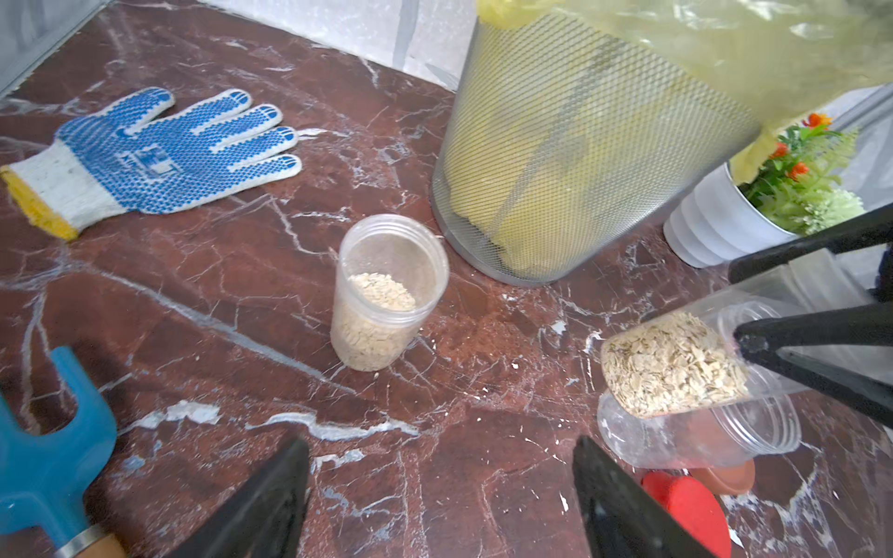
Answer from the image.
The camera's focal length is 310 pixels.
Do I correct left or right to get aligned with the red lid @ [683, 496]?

right

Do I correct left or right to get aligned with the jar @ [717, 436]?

right

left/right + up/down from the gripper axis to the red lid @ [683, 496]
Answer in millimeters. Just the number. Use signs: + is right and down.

213, 200

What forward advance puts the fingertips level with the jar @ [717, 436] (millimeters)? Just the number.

86

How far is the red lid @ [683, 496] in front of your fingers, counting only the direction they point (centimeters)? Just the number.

10.3

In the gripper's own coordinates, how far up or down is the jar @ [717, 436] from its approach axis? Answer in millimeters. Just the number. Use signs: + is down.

104

